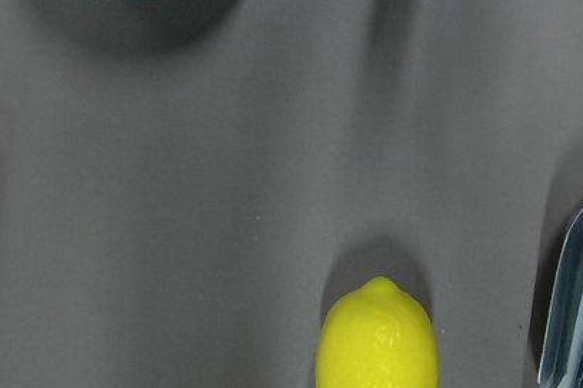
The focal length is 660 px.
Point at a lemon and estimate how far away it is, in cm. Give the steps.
Location: (377, 364)
Edges: (316, 363), (437, 363)
Size in the image = 437 - 316 = 121 px
Real size ~ 6.1 cm
Depth = focal length * real size / size in the image = 660 * 6.1 / 121 = 33.3 cm
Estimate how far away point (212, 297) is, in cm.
37.6
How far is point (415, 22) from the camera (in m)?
0.398
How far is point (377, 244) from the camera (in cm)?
38.5
